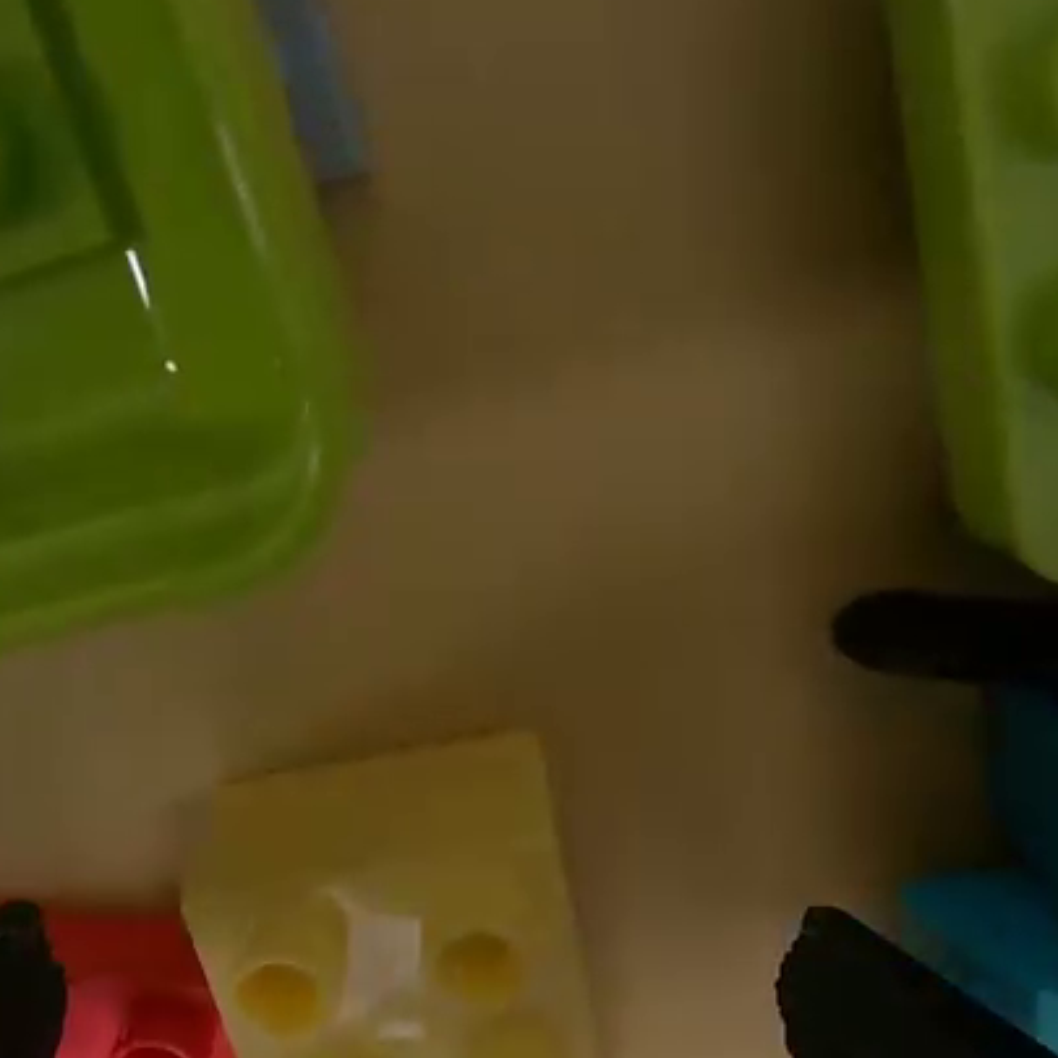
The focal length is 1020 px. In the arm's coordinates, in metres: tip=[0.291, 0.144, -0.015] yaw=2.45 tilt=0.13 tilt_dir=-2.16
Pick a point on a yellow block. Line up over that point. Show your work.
Yellow block: at (416, 967)
Spot straight below the gripper: (416, 965)
Error right in the picture ≈ 0.000 m
Error up in the picture ≈ 0.003 m
Picture right, in the arm's axes = (cos(yaw), sin(yaw)) = (cos(2.45), sin(2.45)) = (-0.770, 0.638)
Picture up, in the arm's axes = (-sin(yaw), cos(yaw)) = (-0.638, -0.770)
Move = error right × picture right + error up × picture up = 0.000 × (-0.770, 0.638) + 0.003 × (-0.638, -0.770) = (-0.002, -0.002) m
Goal = tip + move = (0.291, 0.144) + (-0.002, -0.002) = (0.289, 0.142) m
Distance to move = √((-0.002)² + (-0.002)²) = 0.003 m
Lined up already (within 0.02 m)? 0.003 < 0.02, so yes
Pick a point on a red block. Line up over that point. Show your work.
Red block: at (116, 1030)
Spot straight below the gripper: (416, 965)
Error right in the picture ≈ -0.030 m
Error up in the picture ≈ -0.009 m
Picture right, in the arm's axes = (cos(yaw), sin(yaw)) = (cos(2.45), sin(2.45)) = (-0.770, 0.638)
Picture up, in the arm's axes = (-sin(yaw), cos(yaw)) = (-0.638, -0.770)
Move = error right × picture right + error up × picture up = -0.030 × (-0.770, 0.638) + (-0.009) × (-0.638, -0.770) = (0.029, -0.012) m
Goal = tip + move = (0.291, 0.144) + (0.029, -0.012) = (0.320, 0.132) m
Distance to move = √(0.029² + (-0.012)²) = 0.031 m
Lined up already (within 0.02 m)? 0.031 ≥ 0.02, so no
